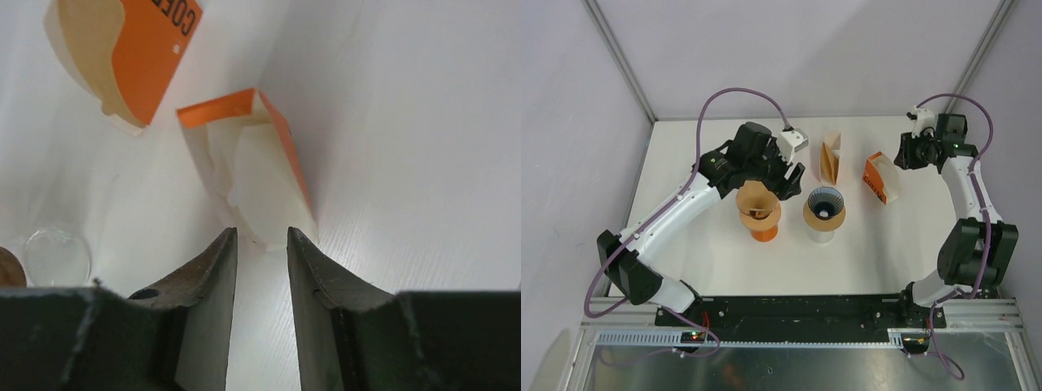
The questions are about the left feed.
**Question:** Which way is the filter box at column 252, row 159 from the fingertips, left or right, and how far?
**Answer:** 0.6 centimetres to the left.

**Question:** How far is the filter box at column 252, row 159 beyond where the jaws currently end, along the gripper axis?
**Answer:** 7.5 centimetres.

